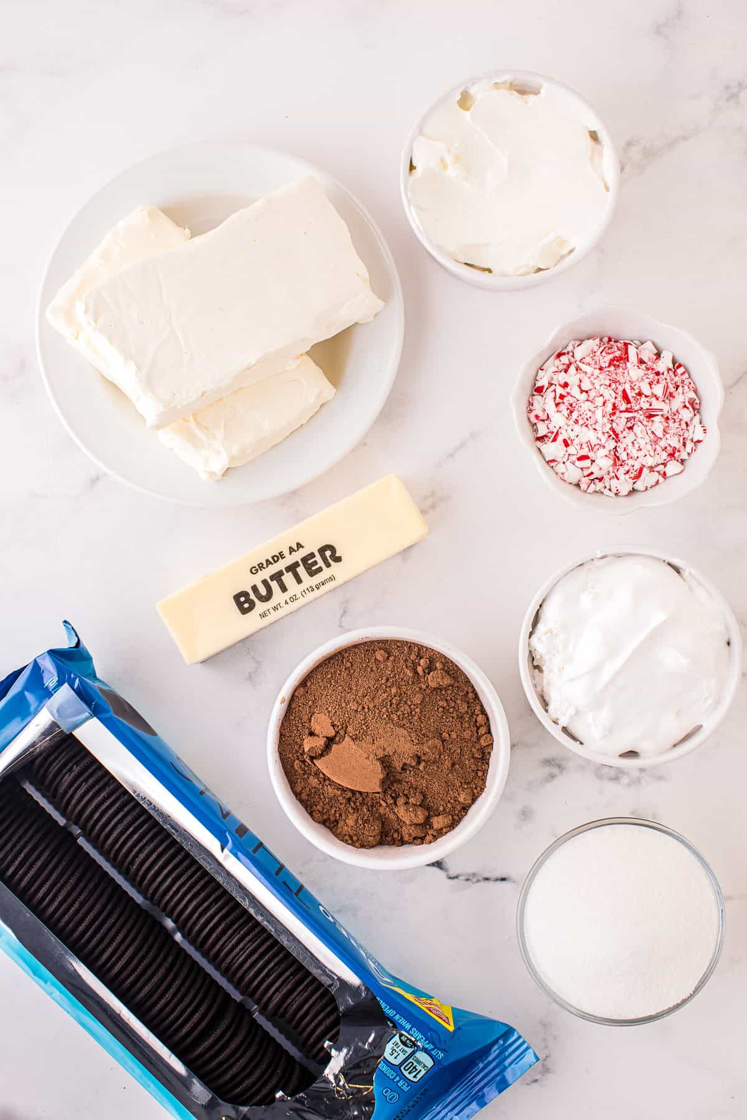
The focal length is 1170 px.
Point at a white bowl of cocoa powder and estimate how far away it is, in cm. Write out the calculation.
Pixel: (389, 747)
Endpoints: (308, 655), (467, 839)
Size in the image = √((467 - 308)² + (839 - 655)²) = 243 px
Physical size ≈ 10.4 cm
Depth = focal length × physical size / size in the image = 1170 × 10.4 / 243 = 50.1 cm
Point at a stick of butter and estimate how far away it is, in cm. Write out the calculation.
Pixel: (292, 569)
Endpoints: (172, 636), (413, 502)
Size in the image = √((413 - 172)² + (636 - 502)²) = 276 px
Physical size ≈ 12.4 cm
Depth = focal length × physical size / size in the image = 1170 × 12.4 / 276 = 52.6 cm
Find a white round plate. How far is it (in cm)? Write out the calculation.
Pixel: (202, 208)
Endpoints: (188, 145), (252, 501)
Size in the image = √((252 - 188)² + (501 - 145)²) = 362 px
Physical size ≈ 15.8 cm
Depth = focal length × physical size / size in the image = 1170 × 15.8 / 362 = 51.1 cm
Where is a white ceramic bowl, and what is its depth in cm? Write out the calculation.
Pixel: (386, 850)
Endpoints: (355, 866), (436, 638)
Size in the image = √((436 - 355)² + (866 - 638)²) = 242 px
Physical size ≈ 10.3 cm
Depth = focal length × physical size / size in the image = 1170 × 10.3 / 242 = 49.8 cm
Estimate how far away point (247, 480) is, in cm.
51.3
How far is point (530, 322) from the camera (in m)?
0.539
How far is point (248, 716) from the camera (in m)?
0.541
